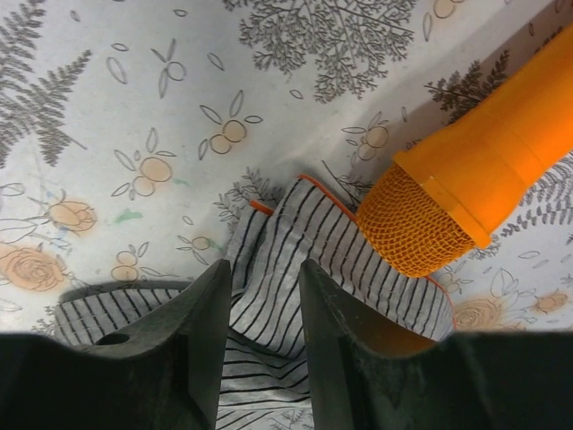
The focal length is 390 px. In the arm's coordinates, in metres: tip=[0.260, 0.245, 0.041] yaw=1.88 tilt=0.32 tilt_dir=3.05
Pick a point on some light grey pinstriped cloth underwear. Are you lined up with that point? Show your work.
Light grey pinstriped cloth underwear: at (309, 230)
Going straight down, the gripper lands at: (260, 244)
Gap right in the image ~ 0.020 m
Gap up in the image ~ 0.004 m
Image right, in the arm's axes = (cos(yaw), sin(yaw)) = (cos(1.88), sin(1.88)) = (-0.304, 0.953)
Image up, in the arm's axes = (-sin(yaw), cos(yaw)) = (-0.953, -0.304)
Move = gap right * image right + gap up * image up = 0.020 * (-0.304, 0.953) + 0.004 * (-0.953, -0.304) = (-0.010, 0.018) m
Target = tip + move = (0.260, 0.245) + (-0.010, 0.018) = (0.250, 0.263) m
Length of the move = sqrt((-0.010)**2 + 0.018**2) = 0.021 m
Lined up (within 0.02 m)? 0.021 >= 0.02, so no
